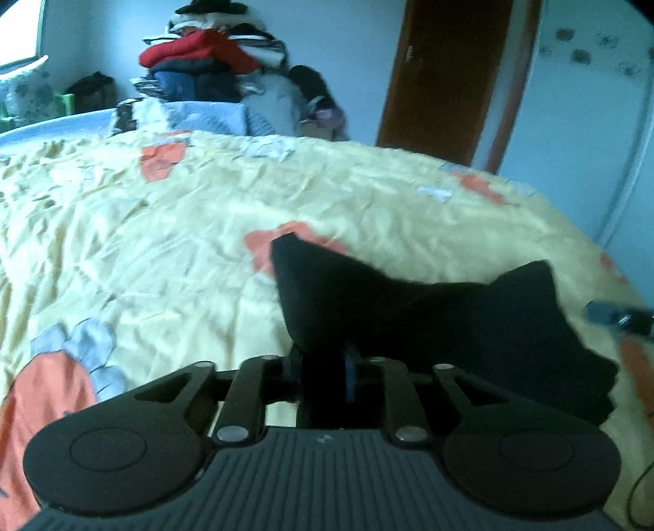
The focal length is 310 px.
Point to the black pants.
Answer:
(429, 315)

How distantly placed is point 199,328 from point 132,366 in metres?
0.06

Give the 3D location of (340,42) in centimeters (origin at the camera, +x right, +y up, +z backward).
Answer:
(11.7, 169.8, -176.1)

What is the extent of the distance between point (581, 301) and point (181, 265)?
1.497 feet

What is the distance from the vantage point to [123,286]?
207mm

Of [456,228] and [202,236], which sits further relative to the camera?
[456,228]

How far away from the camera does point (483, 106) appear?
78.79 inches

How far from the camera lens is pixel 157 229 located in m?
0.27

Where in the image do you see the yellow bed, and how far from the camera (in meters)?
(164, 253), 0.244 meters

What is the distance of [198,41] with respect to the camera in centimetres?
113.0

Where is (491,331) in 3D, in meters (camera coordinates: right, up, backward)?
(0.122, -0.042, -0.197)

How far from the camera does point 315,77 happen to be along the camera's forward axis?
6.069 feet

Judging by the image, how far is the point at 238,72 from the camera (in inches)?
56.85

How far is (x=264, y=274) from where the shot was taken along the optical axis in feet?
0.81

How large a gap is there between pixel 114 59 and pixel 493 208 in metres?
2.86

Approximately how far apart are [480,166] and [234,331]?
260.6 centimetres

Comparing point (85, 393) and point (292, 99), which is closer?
point (85, 393)

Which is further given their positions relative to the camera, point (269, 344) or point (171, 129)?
point (171, 129)

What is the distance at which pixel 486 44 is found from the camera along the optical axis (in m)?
1.64
